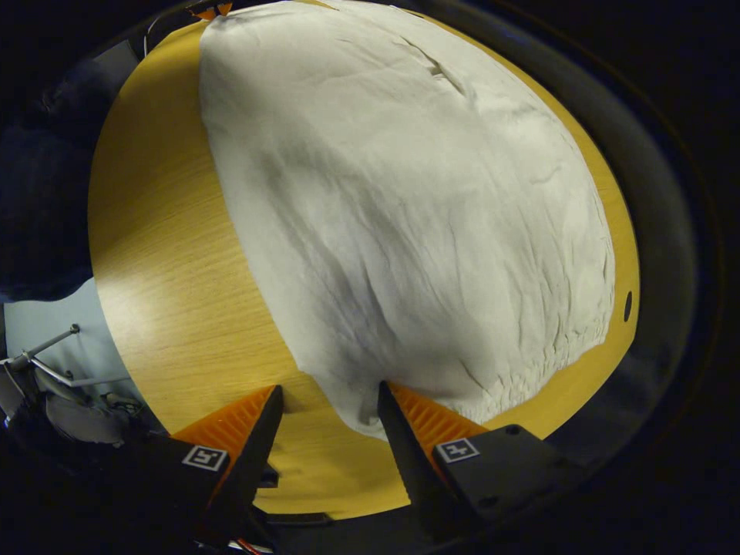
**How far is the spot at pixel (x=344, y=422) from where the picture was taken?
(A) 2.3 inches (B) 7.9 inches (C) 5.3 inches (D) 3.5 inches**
(C)

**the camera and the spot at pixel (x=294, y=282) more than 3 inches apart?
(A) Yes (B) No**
(A)

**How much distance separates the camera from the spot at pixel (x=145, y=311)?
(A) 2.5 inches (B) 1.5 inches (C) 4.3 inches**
(C)

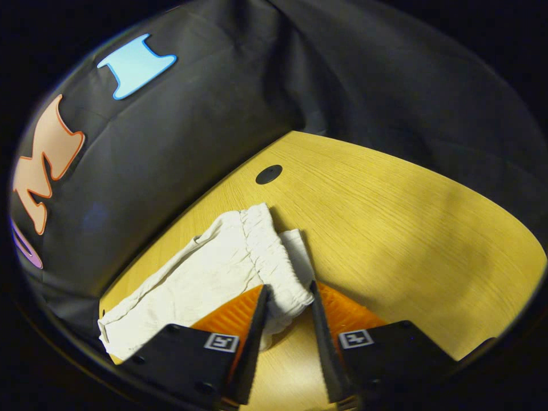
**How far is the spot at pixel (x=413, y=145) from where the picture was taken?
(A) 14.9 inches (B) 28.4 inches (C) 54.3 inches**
(A)

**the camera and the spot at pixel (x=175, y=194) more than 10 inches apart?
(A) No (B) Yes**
(B)

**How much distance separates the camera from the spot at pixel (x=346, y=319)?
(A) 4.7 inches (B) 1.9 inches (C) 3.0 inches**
(C)

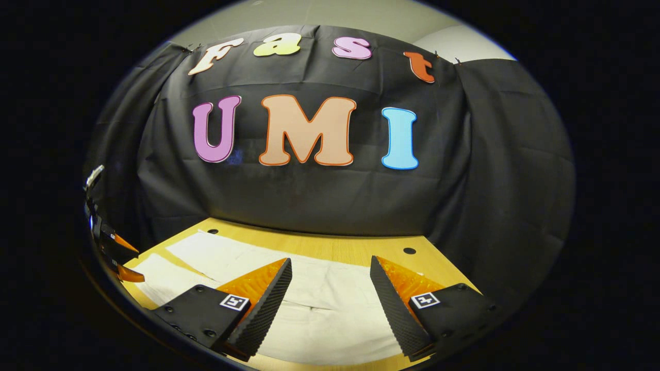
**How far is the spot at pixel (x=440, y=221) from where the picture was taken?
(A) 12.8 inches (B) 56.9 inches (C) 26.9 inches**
(C)

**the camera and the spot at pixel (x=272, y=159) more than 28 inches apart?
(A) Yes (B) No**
(B)

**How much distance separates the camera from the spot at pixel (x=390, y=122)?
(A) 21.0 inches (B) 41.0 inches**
(A)

